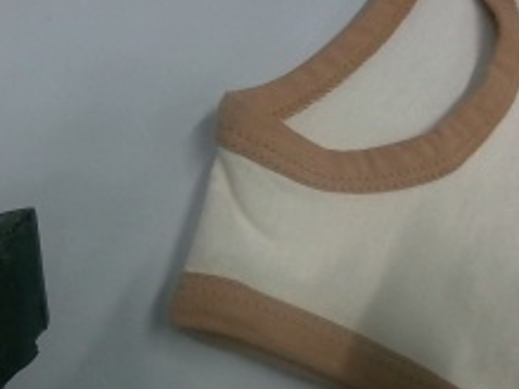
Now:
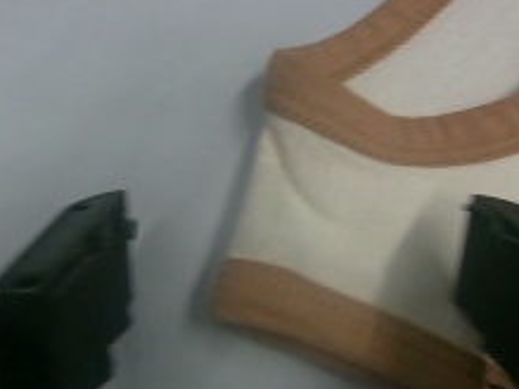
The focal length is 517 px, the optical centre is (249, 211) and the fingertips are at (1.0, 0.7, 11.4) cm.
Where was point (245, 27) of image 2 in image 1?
[198, 70]
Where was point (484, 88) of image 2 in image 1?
[403, 126]
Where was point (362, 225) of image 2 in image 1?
[300, 243]
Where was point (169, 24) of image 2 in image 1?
[130, 66]
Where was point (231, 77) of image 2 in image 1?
[184, 114]
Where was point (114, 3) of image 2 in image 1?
[81, 44]
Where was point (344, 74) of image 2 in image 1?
[285, 113]
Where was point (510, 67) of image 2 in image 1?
[425, 109]
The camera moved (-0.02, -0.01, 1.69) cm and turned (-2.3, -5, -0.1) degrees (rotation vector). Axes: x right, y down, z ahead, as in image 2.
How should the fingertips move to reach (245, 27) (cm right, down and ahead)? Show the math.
Same point in image 1: (198, 70)
Lens distortion: small
With the camera's turn undone = (198, 70) rotated by (2.3, 5, 0.1) degrees = (243, 48)
Disparity in y = 48 - 27 = 21 px
Pixels from centre = 48 - 211 = -163 px
Depth = (focal length * move down - pixels from centre * move ahead) / disparity = (517 * (-0.01) - (-163) * 1.69) / 21 = (-5.17 - (-275.47)) / 21 = 270.3 / 21 = 12.9 cm
Right of the camera = (x - centre x) * depth / focal length = (245 - 249) * 12.9 / 517 = -0.1 cm
Down from the camera = (y - centre y) * depth / focal length = (27 - 211) * 12.9 / 517 = -4.6 cm
From the fingertips = (right, down, depth) - fingertips = (-0.1, -4.6, 12.9) - (1.0, 0.7, 11.4) = (-1.1, -5.3, 1.5) cm
Would the fingertips close on that exact spot? no
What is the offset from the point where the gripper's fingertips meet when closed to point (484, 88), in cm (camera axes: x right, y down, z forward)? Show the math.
Same point in image 1: (403, 126)
Lens distortion: small
With the camera's turn undone = (403, 126) rotated by (2.3, 5, 0.1) degrees = (455, 102)
Disparity in x = 455 - 484 = -29 px
Pixels from centre = 455 - 249 = 206 px
Depth = (focal length * move right - pixels from centre * move ahead) / disparity = (517 * (-0.02) - 206 * 1.69) / (-29) = (-10.34 - 348.14) / (-29) = -358.48 / (-29) = 12.4 cm
Right of the camera = (x - centre x) * depth / focal length = (484 - 249) * 12.4 / 517 = 5.6 cm
Down from the camera = (y - centre y) * depth / focal length = (88 - 211) * 12.4 / 517 = -3.0 cm
From the fingertips = (right, down, depth) - fingertips = (5.6, -3.0, 12.4) - (1.0, 0.7, 11.4) = (4.6, -3.7, 1.0) cm
Would the fingertips close on that exact spot? no
